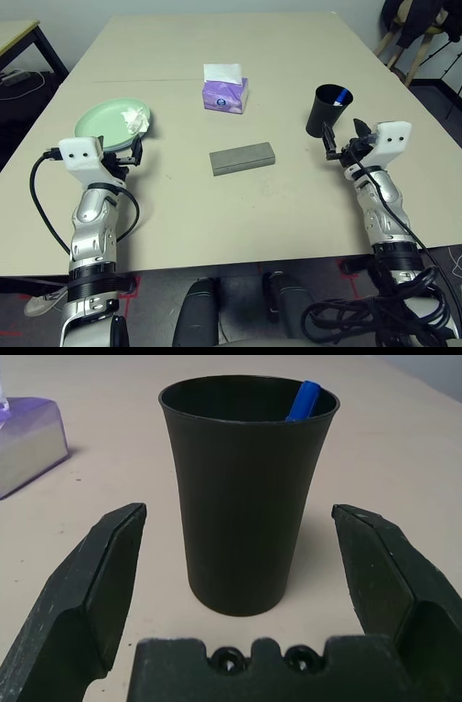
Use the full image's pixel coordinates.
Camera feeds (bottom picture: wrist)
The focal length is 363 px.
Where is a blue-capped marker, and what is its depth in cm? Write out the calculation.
Pixel: (305, 401)
Edges: (294, 398), (314, 407)
Size in the image = sqrt((314 - 294)^2 + (407 - 398)^2) = 22 px
Physical size ≈ 1.1 cm
Distance from the camera = focal length * physical size / size in the image = 363 * 1.1 / 22 = 18.2 cm
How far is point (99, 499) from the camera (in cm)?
31.1
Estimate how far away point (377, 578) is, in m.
0.09
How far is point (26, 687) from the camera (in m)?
0.06
